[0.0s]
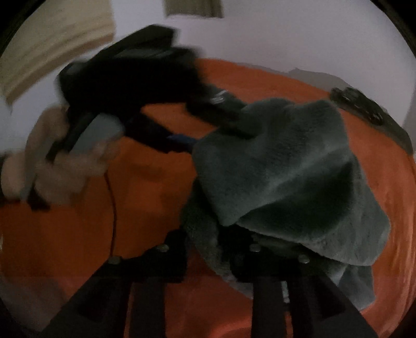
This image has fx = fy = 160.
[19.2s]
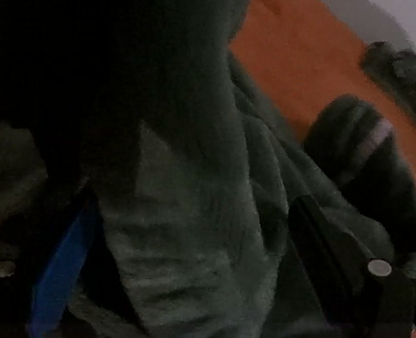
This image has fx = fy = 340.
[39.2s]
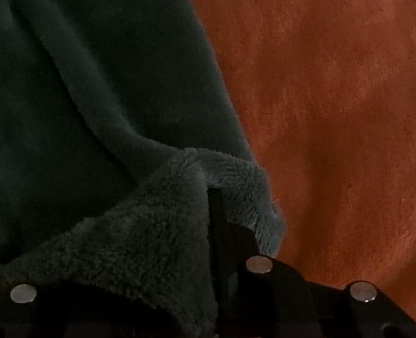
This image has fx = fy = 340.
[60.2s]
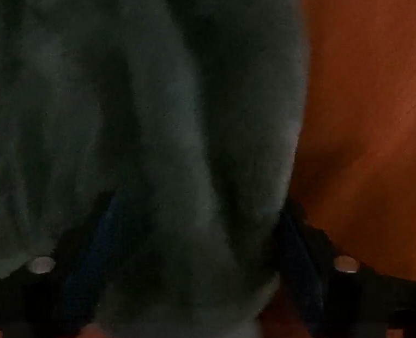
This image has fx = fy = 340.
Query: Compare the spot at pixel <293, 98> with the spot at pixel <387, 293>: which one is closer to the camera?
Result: The spot at pixel <387, 293>
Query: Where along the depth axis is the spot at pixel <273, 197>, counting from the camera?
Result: 12.1 centimetres
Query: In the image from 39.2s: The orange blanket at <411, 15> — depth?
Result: 16.3 centimetres
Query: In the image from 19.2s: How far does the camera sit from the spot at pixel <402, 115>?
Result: 62.4 centimetres
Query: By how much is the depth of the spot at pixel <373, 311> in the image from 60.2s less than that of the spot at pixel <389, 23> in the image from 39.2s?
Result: 9.4 centimetres
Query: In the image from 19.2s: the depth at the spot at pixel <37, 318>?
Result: 7.0 centimetres
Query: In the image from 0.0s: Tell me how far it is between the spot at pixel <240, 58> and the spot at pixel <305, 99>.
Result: 86.8 centimetres
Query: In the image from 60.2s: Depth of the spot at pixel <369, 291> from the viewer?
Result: 7.8 centimetres
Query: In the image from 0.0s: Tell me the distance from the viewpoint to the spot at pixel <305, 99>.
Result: 46.1 centimetres
